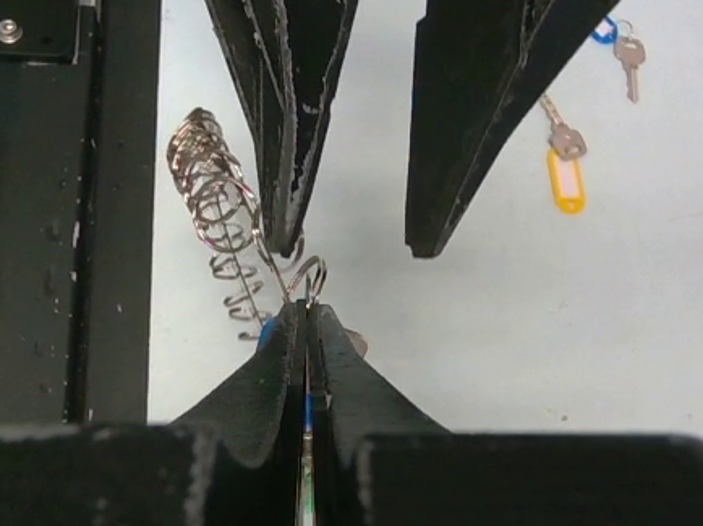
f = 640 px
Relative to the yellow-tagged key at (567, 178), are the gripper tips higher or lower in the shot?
The gripper tips are lower in the shot.
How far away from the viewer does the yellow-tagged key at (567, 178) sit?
I'd say 428 mm.
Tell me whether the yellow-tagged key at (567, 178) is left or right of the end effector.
From what I can see, right.
